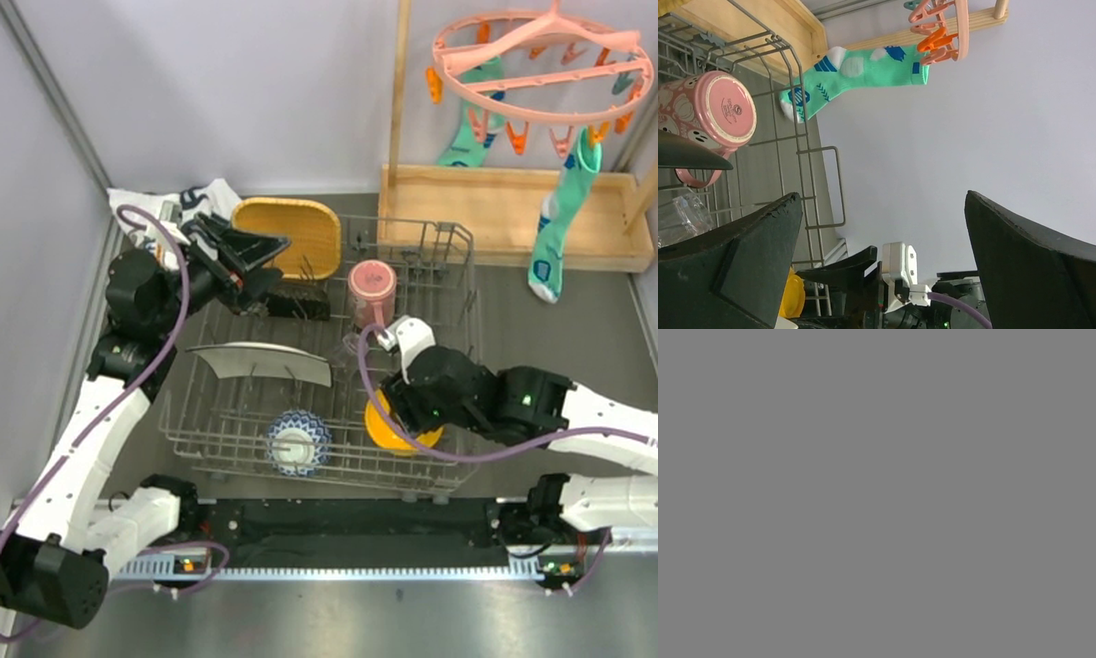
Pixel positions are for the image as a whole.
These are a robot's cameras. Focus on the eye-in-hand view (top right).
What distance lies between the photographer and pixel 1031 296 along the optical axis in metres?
0.080

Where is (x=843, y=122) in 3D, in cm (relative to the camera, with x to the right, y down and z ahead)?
(-10.8, -13.6, 90.3)

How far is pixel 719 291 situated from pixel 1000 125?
81.7 cm

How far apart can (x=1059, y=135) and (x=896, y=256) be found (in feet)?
2.179

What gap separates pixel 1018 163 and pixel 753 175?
0.678 meters

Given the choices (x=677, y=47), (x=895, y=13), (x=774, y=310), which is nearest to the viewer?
(x=774, y=310)

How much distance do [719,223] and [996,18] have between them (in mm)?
805

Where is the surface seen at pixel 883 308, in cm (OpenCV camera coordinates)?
(0.7, 16.5, 32.1)

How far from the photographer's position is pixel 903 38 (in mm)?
807

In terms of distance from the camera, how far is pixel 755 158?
1.899 ft

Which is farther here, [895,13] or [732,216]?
[895,13]

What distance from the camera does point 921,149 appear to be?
2.772 ft

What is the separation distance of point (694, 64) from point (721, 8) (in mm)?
190

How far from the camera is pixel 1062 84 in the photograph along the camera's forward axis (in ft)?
2.398

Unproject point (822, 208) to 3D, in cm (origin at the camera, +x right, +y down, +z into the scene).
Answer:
(-16.4, 13.2, 84.8)

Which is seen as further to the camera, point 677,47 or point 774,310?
point 677,47

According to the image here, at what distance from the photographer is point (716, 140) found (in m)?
0.298

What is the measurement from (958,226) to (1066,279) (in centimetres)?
81.0

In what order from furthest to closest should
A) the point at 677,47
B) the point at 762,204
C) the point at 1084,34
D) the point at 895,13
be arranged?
the point at 895,13
the point at 1084,34
the point at 762,204
the point at 677,47

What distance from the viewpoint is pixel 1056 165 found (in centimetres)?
75.1

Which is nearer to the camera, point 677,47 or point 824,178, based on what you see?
point 677,47

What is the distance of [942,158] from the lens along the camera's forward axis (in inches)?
32.69

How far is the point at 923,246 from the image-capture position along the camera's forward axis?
0.868 m
